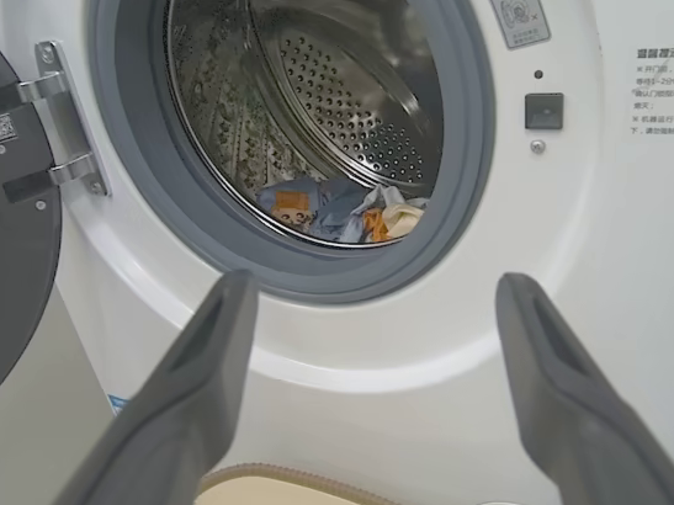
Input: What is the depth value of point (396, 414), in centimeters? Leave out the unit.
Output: 49.8
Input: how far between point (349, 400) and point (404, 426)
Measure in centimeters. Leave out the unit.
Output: 5.0
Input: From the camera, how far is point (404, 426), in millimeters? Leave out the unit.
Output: 500
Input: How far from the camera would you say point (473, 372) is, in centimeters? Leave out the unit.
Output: 44.1
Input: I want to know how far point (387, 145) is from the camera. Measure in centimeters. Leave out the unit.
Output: 75.3
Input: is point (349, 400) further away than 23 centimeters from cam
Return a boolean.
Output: True
